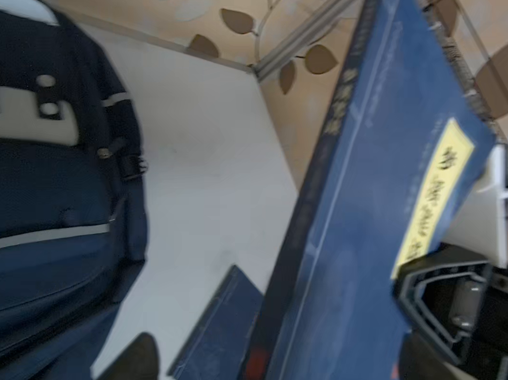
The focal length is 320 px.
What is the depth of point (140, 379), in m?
0.083
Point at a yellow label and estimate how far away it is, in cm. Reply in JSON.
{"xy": [451, 155], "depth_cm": 19.4}
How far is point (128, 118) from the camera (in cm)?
44.6
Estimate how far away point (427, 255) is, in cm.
19.7
